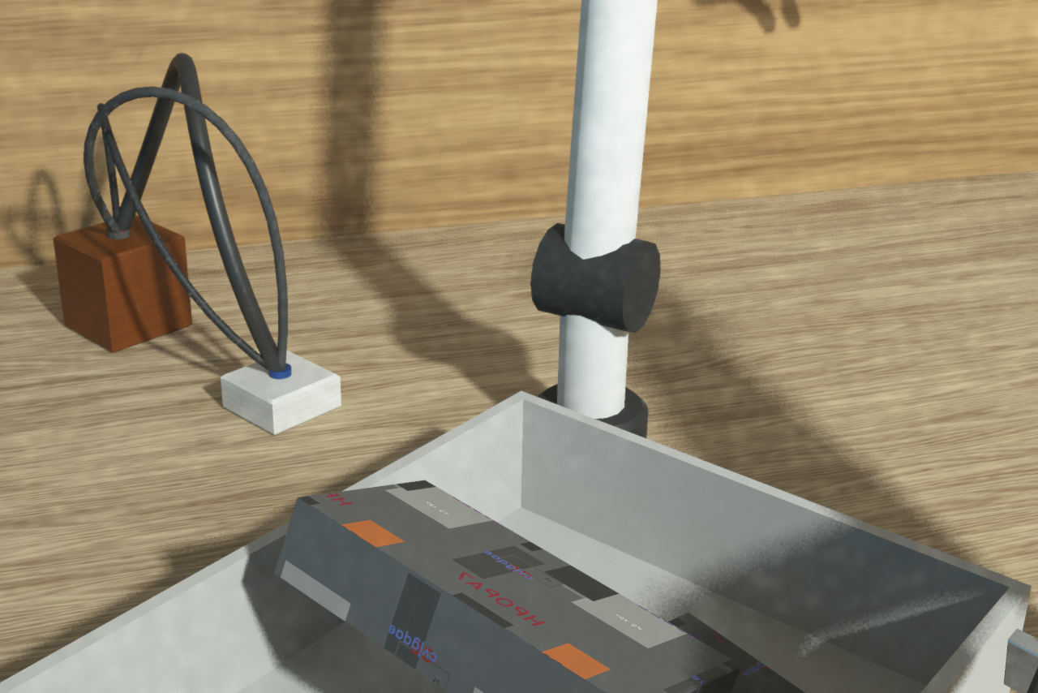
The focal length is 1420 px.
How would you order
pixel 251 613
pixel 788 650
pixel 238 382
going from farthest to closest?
1. pixel 238 382
2. pixel 788 650
3. pixel 251 613

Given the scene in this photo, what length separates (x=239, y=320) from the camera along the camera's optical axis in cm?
108.0

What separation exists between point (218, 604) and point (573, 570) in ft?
0.54

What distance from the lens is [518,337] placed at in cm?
106.2

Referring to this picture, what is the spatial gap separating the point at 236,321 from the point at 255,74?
0.22 m

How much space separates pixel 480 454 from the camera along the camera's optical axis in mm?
791

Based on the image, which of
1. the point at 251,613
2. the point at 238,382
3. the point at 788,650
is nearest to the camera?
the point at 251,613

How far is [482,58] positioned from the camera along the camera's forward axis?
1215mm

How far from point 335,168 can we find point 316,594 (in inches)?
25.97

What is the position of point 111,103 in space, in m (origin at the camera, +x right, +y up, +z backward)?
(-0.250, 0.149, -0.870)

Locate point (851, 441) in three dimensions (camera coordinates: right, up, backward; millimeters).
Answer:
(217, -62, -926)

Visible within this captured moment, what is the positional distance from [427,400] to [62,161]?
0.40 metres

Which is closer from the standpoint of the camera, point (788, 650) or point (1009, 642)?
point (1009, 642)

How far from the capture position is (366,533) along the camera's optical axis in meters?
0.60

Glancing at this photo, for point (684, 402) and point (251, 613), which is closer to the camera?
point (251, 613)

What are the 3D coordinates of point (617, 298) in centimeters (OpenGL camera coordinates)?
(5.7, 2.8, -82.2)

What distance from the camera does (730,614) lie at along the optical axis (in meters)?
0.75

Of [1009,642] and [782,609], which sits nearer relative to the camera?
[1009,642]

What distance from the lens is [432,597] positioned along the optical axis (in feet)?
1.90

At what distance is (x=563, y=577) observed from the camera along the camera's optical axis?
63.0cm

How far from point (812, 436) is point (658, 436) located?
0.10 meters

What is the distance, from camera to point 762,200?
1.35m

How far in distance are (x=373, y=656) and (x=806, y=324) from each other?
0.51 meters
